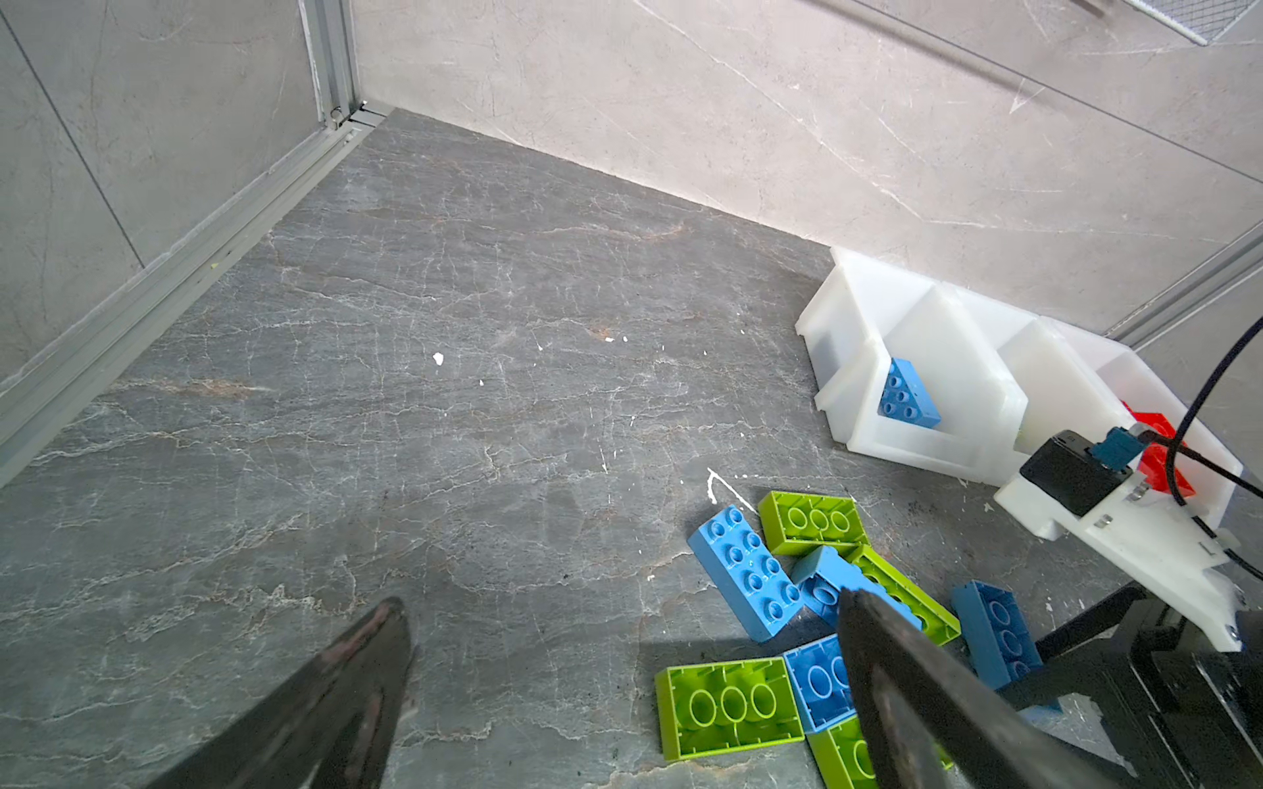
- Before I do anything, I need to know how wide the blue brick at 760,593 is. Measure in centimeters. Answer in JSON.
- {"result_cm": 3.6}
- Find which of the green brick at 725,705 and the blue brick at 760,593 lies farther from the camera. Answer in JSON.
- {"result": "blue brick"}
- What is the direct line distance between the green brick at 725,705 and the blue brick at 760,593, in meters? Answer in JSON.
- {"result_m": 0.055}
